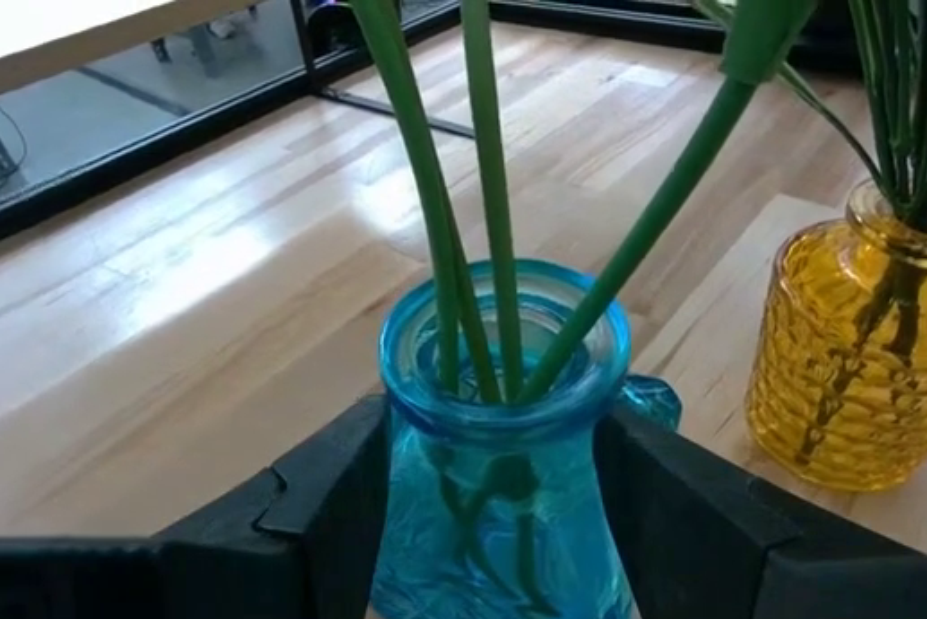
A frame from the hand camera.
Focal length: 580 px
If this photo were mirrored side-to-side, on which side of centre would the yellow vase at (888, 334) be: right or left?

Left

To come at the yellow vase at (888, 334) from its side facing the gripper, should you approach it from its left or right, in the camera's view?

Left

Turn the image a quarter turn anticlockwise: which of the yellow vase at (888, 334) or the blue vase at (499, 575) is then nearer the right-hand edge?

The blue vase

First claim: the yellow vase at (888, 334) is not nearer the camera than the blue vase at (499, 575). Second claim: the blue vase at (499, 575) is not nearer the camera than the yellow vase at (888, 334). Which is accurate, the second claim or the first claim?

The first claim

